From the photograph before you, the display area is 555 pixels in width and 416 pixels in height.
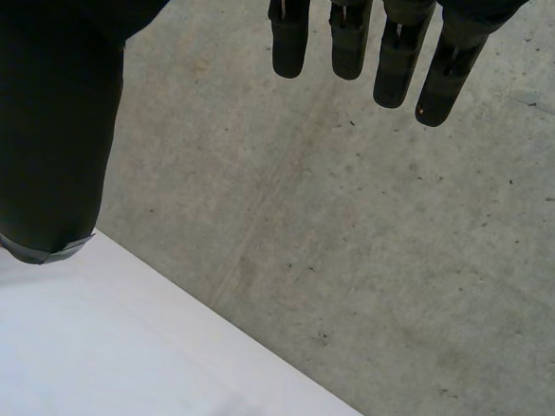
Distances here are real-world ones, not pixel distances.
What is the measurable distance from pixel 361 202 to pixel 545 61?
348mm

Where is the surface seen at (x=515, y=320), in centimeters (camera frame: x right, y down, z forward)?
(35.9, 17.1, 56.1)

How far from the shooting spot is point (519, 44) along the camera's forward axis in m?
0.579

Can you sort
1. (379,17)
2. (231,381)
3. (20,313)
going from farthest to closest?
(379,17), (231,381), (20,313)

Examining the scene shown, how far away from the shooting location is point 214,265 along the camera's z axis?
71.9 cm

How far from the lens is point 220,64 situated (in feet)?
2.411

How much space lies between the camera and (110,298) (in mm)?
566

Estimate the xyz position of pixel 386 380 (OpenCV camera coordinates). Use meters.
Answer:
(0.180, 0.285, 0.614)

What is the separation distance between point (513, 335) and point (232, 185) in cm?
52.4

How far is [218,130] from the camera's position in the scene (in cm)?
73.0

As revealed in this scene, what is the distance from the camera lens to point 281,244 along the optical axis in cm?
68.1

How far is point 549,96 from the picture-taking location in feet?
1.849

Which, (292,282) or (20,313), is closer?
(20,313)

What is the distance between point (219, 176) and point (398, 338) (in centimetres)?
43.0

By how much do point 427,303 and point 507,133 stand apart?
0.295m

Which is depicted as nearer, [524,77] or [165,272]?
[524,77]

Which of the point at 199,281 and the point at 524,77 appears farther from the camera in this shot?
the point at 199,281

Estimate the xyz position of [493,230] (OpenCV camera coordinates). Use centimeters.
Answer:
(33.4, 3.5, 57.6)

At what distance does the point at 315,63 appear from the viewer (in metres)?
0.677

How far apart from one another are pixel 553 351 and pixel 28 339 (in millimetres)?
695

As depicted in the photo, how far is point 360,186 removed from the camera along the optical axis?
64.2 cm

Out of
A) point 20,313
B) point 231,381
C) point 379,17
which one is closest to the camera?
point 20,313

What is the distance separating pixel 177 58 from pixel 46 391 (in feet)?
2.091
